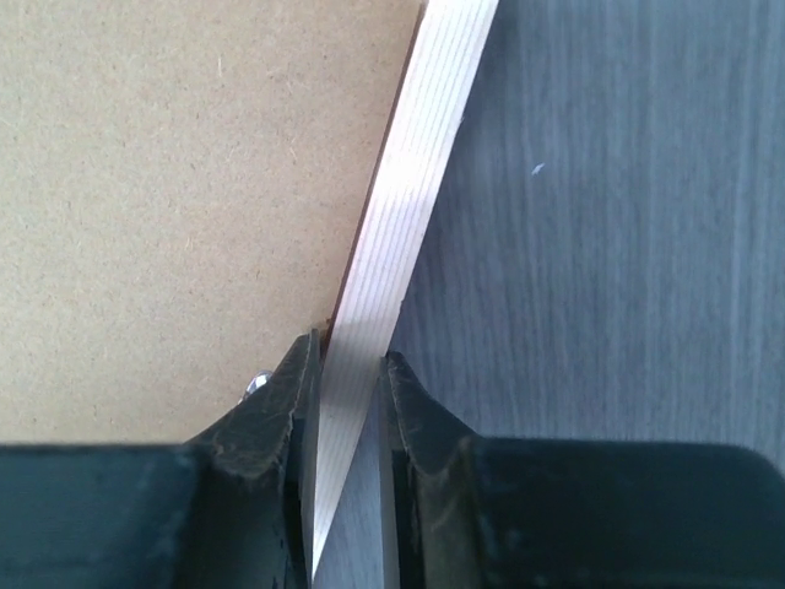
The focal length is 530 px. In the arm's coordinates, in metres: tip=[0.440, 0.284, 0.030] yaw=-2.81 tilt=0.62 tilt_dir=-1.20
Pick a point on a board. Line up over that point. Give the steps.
Board: pixel (85, 184)
Where the gripper would land: (351, 356)
Offset right in the image ≈ -0.077 m
Offset up in the image ≈ 0.047 m
Image right, in the arm's axes = (cos(yaw), sin(yaw)) = (cos(-2.81), sin(-2.81)) = (-0.946, -0.326)
Image up, in the arm's axes = (-sin(yaw), cos(yaw)) = (0.326, -0.946)
Move = offset right × image right + offset up × image up = -0.077 × (-0.946, -0.326) + 0.047 × (0.326, -0.946) = (0.088, -0.019) m
Target = tip + move = (0.440, 0.284) + (0.088, -0.019) = (0.528, 0.265) m
Distance to move = √(0.088² + (-0.019)²) = 0.090 m
Lined up before moving (within 0.02 m)? 0.090 ≥ 0.02, so no
